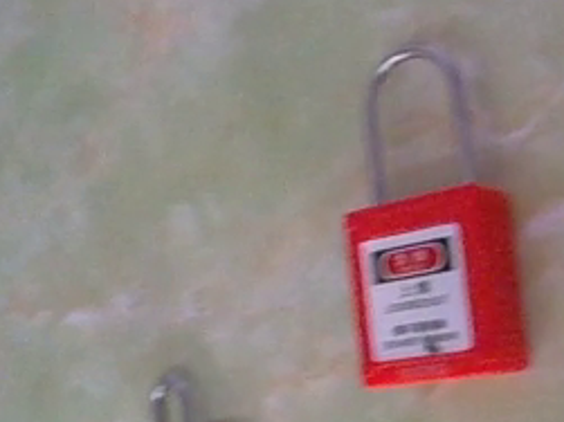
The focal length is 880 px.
<question>camera to the red padlock at pixel (432, 257) distance pls
In cm, please. Reply in plain English.</question>
<answer>Approximately 20.9 cm.</answer>
<question>How much is the width of the red padlock at pixel (432, 257) (cm)? Reply in plain English.</question>
<answer>Maybe 4.2 cm.</answer>
